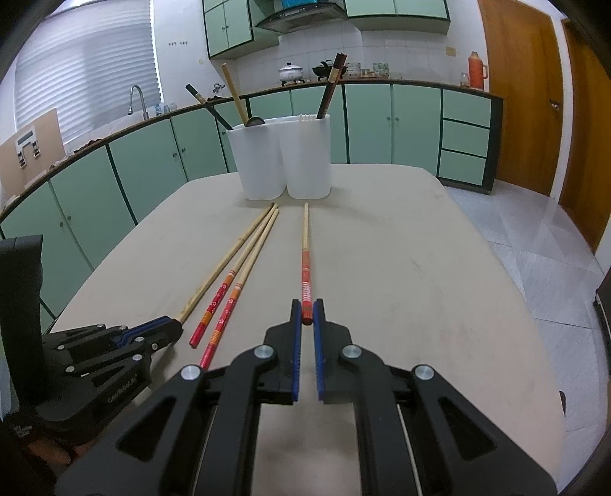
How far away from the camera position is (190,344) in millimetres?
162

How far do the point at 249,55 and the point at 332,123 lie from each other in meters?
1.560

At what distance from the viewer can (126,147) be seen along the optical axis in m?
1.028

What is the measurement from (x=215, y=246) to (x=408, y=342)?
0.239m

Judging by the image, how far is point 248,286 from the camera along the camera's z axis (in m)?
0.217

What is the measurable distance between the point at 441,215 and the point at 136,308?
1.293ft

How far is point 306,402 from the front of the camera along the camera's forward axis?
126 mm

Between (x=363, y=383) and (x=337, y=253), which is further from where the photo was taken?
(x=337, y=253)

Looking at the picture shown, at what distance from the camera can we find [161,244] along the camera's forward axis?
300mm

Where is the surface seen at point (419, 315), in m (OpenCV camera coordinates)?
(0.090, 0.053, 0.167)

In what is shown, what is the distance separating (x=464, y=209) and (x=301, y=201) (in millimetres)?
1384

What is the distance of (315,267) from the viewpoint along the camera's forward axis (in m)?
0.229

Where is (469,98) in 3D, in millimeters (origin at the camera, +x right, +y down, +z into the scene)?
(1104, -1029, 1043)

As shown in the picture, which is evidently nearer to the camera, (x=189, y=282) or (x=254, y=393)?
(x=254, y=393)

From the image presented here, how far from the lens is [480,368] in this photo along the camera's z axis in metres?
0.118

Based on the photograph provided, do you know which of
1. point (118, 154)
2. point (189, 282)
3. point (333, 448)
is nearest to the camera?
point (333, 448)

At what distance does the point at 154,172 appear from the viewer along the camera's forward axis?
1.264 metres
